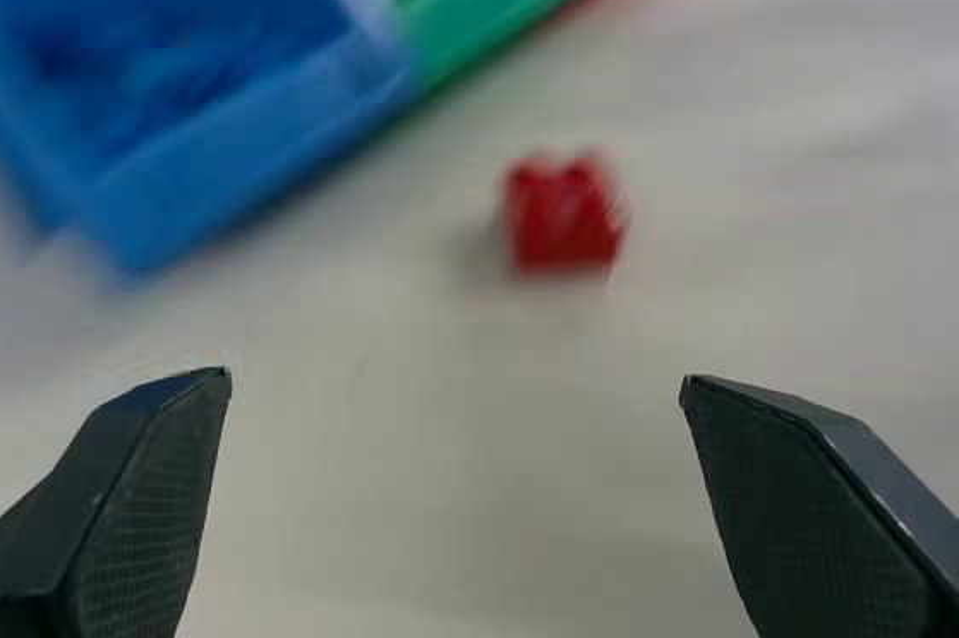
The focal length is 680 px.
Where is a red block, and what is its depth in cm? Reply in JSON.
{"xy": [565, 211], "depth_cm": 20.1}
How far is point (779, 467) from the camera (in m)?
0.08
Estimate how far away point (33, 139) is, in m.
0.20
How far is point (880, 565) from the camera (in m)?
0.06
